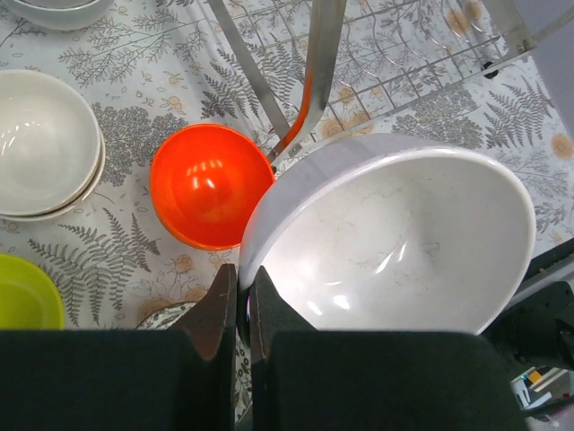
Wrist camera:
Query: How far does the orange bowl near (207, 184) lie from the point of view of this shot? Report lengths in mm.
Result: 350mm
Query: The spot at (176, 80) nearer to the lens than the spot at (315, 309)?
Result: no
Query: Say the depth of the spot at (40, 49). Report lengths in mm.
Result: 372mm
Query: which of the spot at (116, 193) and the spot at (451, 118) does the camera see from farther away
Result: the spot at (451, 118)
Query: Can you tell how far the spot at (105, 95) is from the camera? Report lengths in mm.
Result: 386mm
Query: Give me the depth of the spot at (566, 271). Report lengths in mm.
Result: 555mm
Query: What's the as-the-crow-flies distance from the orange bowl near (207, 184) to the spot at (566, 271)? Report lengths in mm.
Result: 507mm
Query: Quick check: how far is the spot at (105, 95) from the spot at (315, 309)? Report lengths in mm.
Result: 332mm
